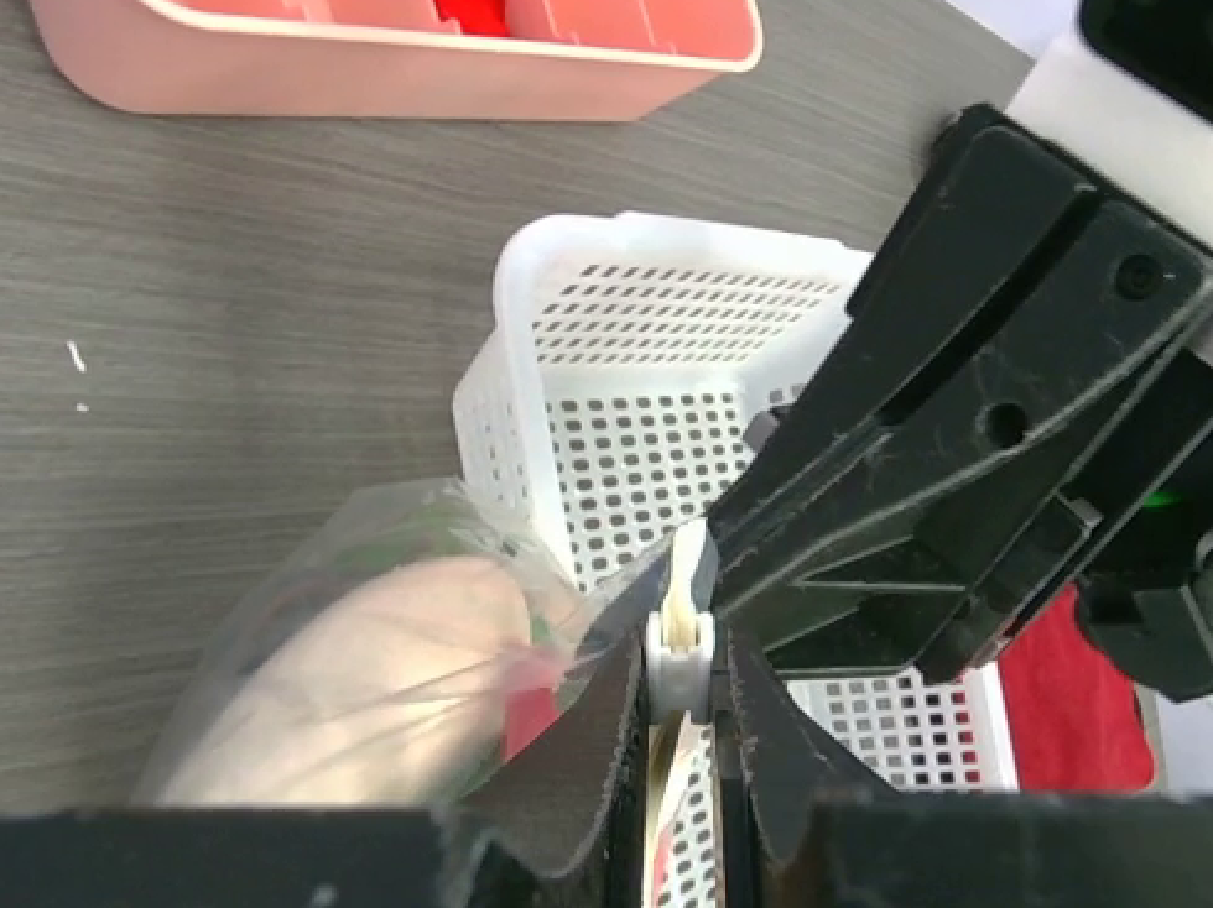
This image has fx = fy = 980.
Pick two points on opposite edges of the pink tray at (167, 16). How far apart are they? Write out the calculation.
Physical size: about 30.3 cm
Edge pixels: (38, 19), (758, 19)
Size in the image = 758 - 38 = 720 px
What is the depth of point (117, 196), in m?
0.340
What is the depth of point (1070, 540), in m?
0.189
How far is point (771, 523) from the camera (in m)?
0.165
